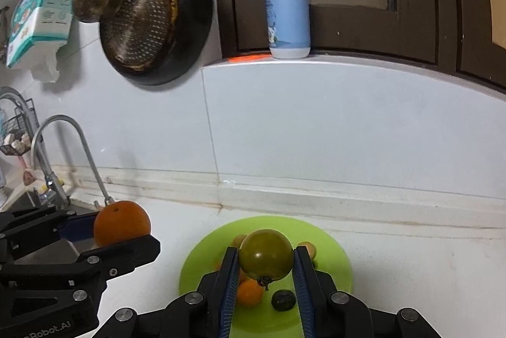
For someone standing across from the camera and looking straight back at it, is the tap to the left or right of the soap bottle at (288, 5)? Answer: Right
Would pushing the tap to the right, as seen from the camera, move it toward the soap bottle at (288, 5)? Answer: Yes
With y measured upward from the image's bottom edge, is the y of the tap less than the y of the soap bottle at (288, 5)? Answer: Yes
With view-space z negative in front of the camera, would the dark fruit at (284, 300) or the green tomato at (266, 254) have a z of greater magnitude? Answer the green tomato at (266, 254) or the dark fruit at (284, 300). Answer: The dark fruit
